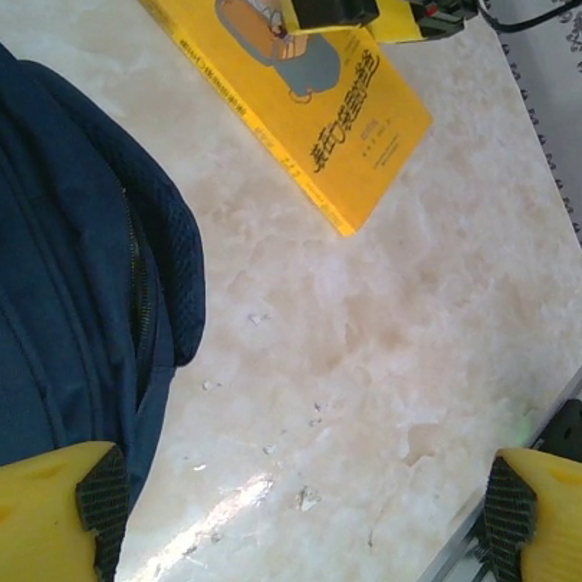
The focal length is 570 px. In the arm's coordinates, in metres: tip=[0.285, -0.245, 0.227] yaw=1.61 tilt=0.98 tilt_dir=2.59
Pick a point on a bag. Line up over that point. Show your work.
Bag: pixel (29, 255)
Spot straight below the gripper: (6, 454)
Offset right in the picture ≈ -0.019 m, after correcting for the viewing angle (in raw pixels, the point is right of the landing spot)
Offset up in the picture ≈ 0.070 m
Picture right, in the arm's axes = (cos(yaw), sin(yaw)) = (cos(1.61), sin(1.61)) = (-0.039, 0.999)
Picture up, in the arm's axes = (-sin(yaw), cos(yaw)) = (-0.999, -0.039)
Move = offset right × picture right + offset up × picture up = -0.019 × (-0.039, 0.999) + 0.070 × (-0.999, -0.039) = (-0.069, -0.022) m
Target = tip + move = (0.285, -0.245) + (-0.069, -0.022) = (0.216, -0.267) m
Length of the move = √((-0.069)² + (-0.022)²) = 0.072 m
Lined up to begin with (within 0.02 m)? 0.072 ≥ 0.02, so no
